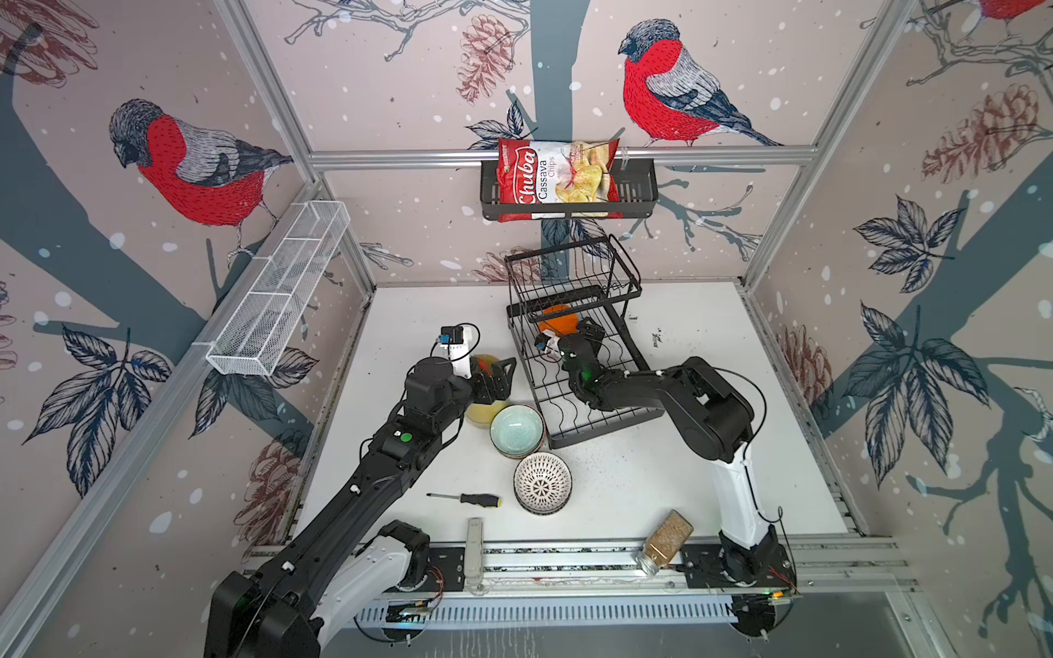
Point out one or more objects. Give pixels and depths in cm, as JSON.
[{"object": "white red patterned bowl", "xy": [539, 478], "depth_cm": 81.7}]
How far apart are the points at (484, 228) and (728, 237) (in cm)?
70.5
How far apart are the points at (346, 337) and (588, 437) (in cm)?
75.4
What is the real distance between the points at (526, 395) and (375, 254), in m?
0.632
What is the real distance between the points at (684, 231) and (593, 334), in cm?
47.0
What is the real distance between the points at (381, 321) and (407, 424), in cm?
61.7
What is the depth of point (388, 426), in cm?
59.3
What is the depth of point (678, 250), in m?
1.205
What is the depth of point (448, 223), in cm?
112.2
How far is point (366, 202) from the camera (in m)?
1.050
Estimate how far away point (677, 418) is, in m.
0.569
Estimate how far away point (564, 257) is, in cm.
119.4
